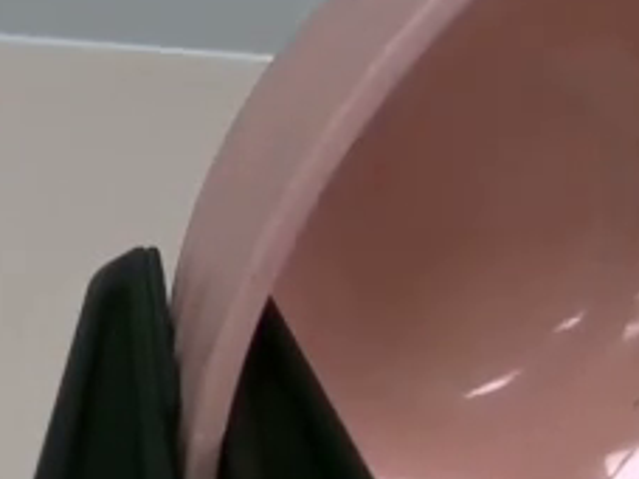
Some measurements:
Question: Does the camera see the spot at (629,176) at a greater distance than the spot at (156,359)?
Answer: yes

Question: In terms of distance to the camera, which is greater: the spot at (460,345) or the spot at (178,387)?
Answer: the spot at (460,345)

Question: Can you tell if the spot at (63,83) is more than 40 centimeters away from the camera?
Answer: yes

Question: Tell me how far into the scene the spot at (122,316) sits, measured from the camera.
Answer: about 10.5 centimeters

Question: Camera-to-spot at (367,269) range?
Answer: about 15.4 centimeters

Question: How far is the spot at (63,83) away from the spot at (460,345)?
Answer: about 47.2 centimeters

